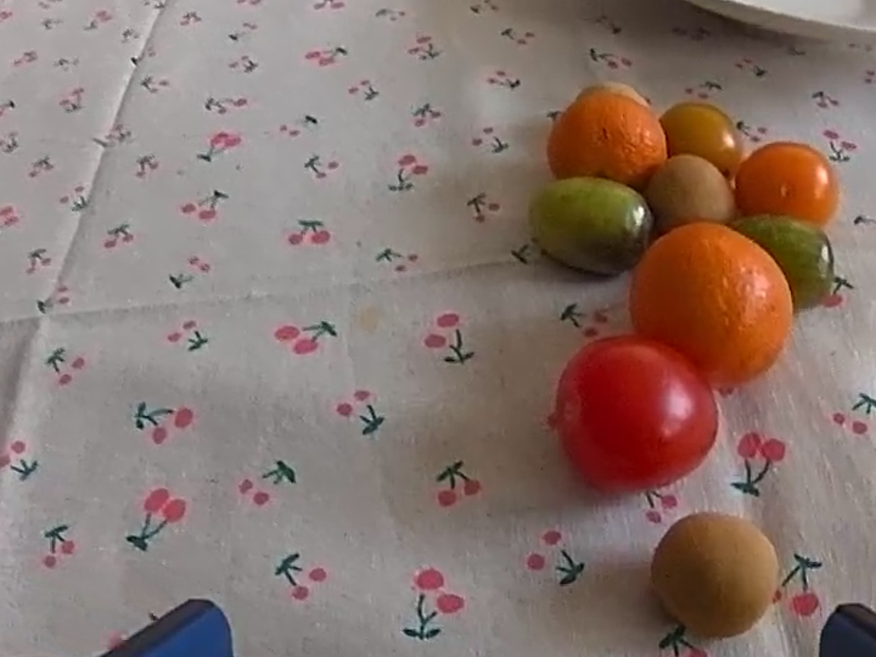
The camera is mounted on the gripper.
1. Which way must the camera pan, right or left, for the red cherry tomato near <635, 416> to arrive at the middle of the frame?
Right
2. Turning the image 90 degrees counterclockwise, in which half would the small tan round fruit near <717, 570> land, top or bottom?
Top
3. If you rotated this photo by 180 degrees, would the small tan round fruit near <717, 570> be the lower of the two, compared with the red cherry tomato near <635, 416>?
No
